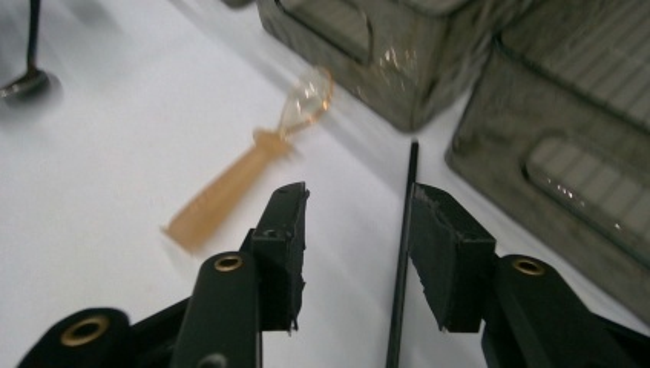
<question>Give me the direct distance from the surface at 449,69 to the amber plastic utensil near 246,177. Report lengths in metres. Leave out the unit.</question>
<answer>0.117</answer>
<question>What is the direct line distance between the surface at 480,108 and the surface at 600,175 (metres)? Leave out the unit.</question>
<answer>0.089</answer>
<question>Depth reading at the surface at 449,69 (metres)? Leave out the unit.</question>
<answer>0.164</answer>
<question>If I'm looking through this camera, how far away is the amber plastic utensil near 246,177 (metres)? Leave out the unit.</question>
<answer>0.177</answer>
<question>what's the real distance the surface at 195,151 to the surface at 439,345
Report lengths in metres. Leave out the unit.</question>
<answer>0.166</answer>
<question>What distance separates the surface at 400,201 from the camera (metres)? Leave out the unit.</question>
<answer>0.173</answer>
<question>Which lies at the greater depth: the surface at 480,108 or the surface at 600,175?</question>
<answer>surface at 600,175</answer>
